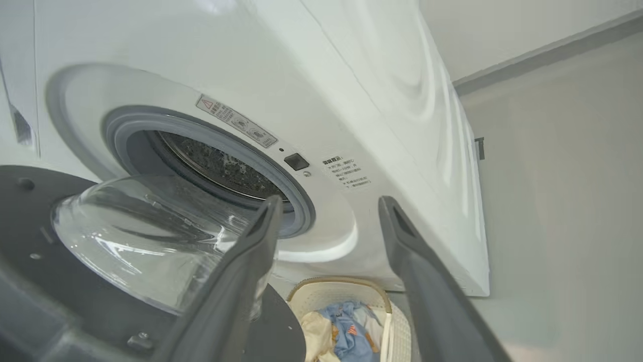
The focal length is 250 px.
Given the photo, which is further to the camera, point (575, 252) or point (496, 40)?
point (496, 40)

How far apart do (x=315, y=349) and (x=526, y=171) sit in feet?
2.073

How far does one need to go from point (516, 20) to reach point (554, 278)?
0.589 m

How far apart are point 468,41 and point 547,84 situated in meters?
0.293

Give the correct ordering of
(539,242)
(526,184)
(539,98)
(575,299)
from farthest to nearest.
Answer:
1. (539,98)
2. (526,184)
3. (539,242)
4. (575,299)

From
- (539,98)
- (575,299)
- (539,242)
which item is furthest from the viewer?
(539,98)

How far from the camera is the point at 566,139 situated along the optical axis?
1.845 ft

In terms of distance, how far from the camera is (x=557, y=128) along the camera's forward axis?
1.948ft

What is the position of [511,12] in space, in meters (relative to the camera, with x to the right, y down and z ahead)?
(0.449, -0.438, 0.553)

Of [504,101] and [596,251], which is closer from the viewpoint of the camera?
[596,251]

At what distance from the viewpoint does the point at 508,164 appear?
2.033 ft

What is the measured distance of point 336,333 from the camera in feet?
1.737

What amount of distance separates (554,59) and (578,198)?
1.244ft

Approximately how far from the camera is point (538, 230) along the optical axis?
1.608ft

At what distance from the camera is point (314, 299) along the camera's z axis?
57.6 cm

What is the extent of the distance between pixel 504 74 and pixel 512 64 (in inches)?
1.21

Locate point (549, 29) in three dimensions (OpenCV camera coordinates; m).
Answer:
(0.544, -0.401, 0.551)

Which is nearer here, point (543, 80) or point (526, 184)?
point (526, 184)

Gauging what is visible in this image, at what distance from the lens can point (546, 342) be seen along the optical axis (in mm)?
381

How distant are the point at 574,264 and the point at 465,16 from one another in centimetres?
60.1

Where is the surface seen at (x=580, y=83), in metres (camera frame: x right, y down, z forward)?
(0.701, -0.310, 0.624)

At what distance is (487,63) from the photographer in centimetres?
65.3

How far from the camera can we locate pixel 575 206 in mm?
472
